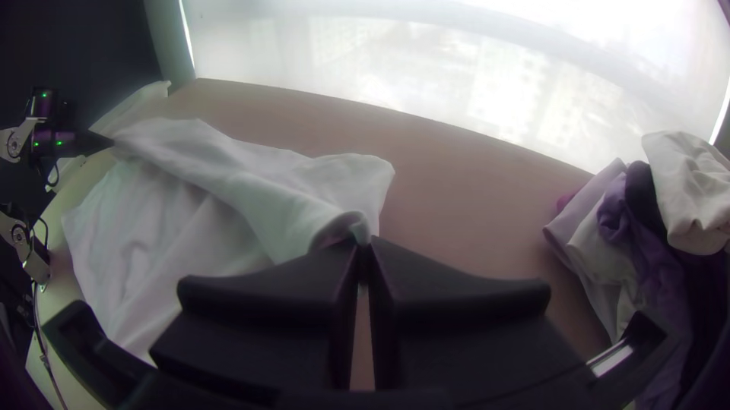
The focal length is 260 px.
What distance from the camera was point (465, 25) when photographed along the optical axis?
43.8 cm

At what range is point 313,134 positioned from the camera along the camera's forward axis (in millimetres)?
404

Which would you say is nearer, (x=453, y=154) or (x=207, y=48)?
(x=453, y=154)

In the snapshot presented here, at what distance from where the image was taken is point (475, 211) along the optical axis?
28.5 centimetres

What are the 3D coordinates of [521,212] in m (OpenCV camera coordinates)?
(0.191, 0.048, 0.279)

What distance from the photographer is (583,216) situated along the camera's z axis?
201mm

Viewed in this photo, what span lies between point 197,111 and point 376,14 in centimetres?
46.2

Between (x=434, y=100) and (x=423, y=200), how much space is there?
0.36 m

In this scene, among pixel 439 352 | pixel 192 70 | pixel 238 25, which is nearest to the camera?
pixel 439 352

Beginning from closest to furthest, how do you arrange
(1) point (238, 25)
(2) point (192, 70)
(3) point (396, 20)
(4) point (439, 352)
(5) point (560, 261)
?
(4) point (439, 352) → (5) point (560, 261) → (3) point (396, 20) → (1) point (238, 25) → (2) point (192, 70)

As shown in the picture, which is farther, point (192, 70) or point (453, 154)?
point (192, 70)

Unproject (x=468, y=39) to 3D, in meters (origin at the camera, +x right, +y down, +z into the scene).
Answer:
(0.211, -0.277, 0.455)

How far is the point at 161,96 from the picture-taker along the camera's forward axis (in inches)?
23.46

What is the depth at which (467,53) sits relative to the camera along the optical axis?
47.7cm

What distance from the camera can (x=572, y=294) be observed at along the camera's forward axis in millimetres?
191

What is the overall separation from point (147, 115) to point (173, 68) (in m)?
0.82

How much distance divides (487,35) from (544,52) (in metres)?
0.12

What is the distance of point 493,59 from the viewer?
45.6 centimetres

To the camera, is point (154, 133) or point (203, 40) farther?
point (203, 40)

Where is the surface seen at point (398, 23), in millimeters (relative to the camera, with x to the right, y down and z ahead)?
(72, -330, 503)

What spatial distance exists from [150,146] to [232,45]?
613 millimetres

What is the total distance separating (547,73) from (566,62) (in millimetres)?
52

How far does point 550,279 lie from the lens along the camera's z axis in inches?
8.25
